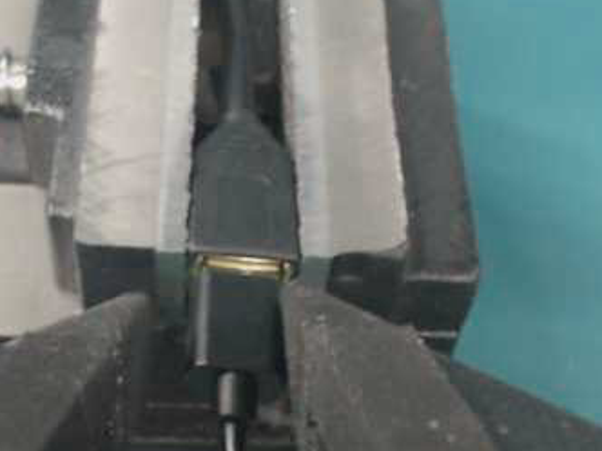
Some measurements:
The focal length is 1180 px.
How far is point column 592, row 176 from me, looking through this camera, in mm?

277 mm.

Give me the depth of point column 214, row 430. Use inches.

8.3 in.

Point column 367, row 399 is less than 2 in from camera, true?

No.

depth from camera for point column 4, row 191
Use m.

0.215 m.

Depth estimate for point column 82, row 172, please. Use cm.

18.5 cm.

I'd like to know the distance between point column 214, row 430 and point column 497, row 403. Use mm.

115 mm.

